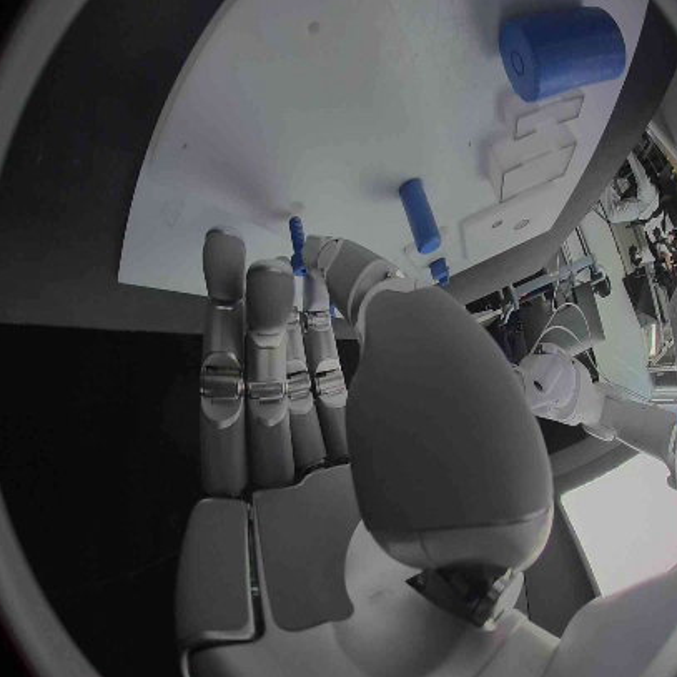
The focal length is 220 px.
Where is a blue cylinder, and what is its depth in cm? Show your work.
Position in the image: (415, 203)
Edges: (408, 182), (431, 251)
Size in the image = sqrt((431 - 408)^2 + (251 - 182)^2) = 73 px
Actual size: about 3.9 cm
Distance = focal length * actual size / size in the image = 220 * 3.9 / 73 = 11.8 cm
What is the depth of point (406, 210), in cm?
12.6
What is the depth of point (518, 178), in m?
0.129
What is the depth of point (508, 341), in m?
2.035
